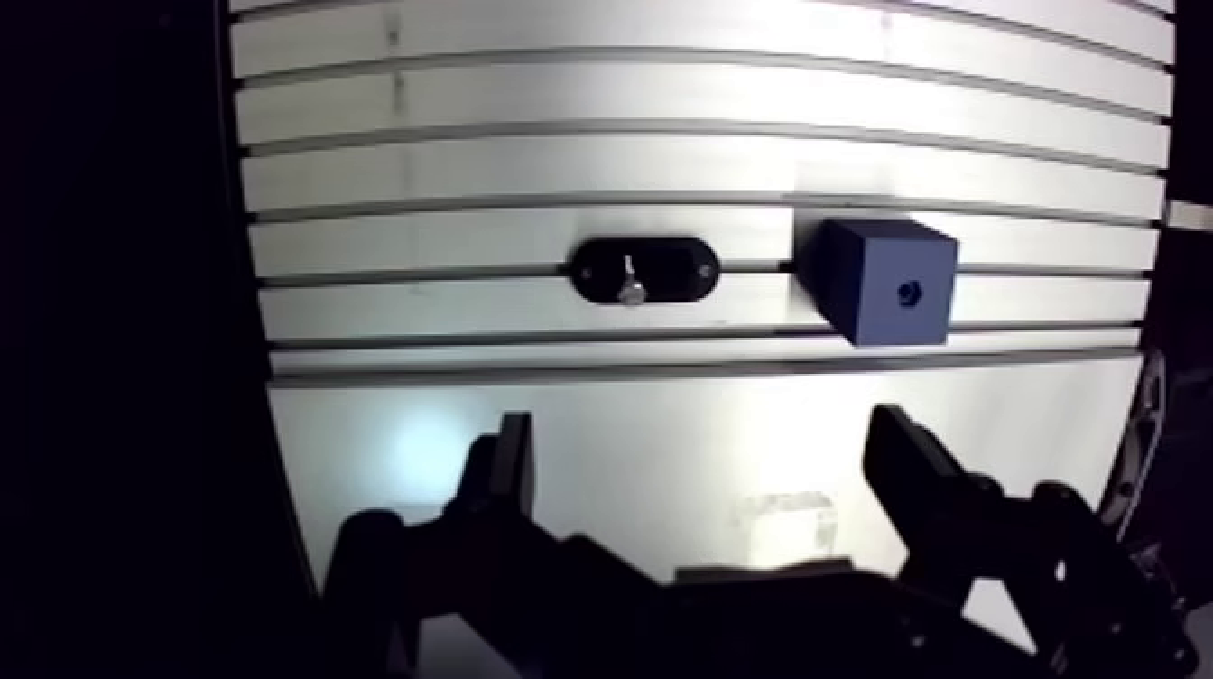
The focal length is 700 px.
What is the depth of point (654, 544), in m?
0.56
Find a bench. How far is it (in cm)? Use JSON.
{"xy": [722, 111], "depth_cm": 44.7}
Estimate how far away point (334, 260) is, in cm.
47.5
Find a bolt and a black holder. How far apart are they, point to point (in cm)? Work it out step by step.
Bolt: at (632, 280), depth: about 44.5 cm
Black holder: at (686, 271), depth: about 47.3 cm
Gap across the image: about 4.1 cm
Depth gap = 47.3 - 44.5 = 2.8 cm
Total distance = sqrt(gap across the image^2 + depth gap^2) = sqrt(4.1^2 + 2.8^2) = 5.0 cm
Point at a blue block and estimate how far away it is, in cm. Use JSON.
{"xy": [861, 271], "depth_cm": 42.2}
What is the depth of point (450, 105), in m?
0.44
